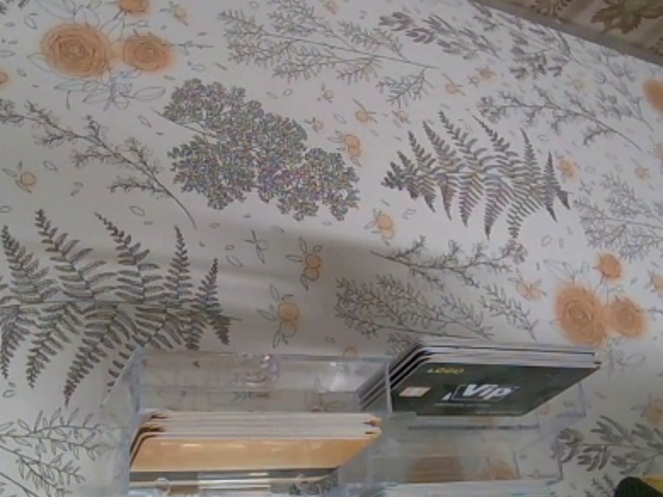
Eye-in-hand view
(1) Find the distance between point (x=488, y=385) and the camera. [inches]
Solution: 11
(2) Estimate the real-world distance between point (x=275, y=123) and point (x=488, y=385). [inches]
Solution: 9
(3) depth from camera for point (x=287, y=443)
[inches]
Solution: 9
(4) Of the two, point (x=573, y=137) and point (x=115, y=227), which is closest to the camera?
Solution: point (x=115, y=227)
(5) Point (x=447, y=385) or point (x=275, y=123), which one's closer?
Solution: point (x=447, y=385)
(6) So how far away from us is point (x=172, y=314) in this picture? [inches]
Solution: 13
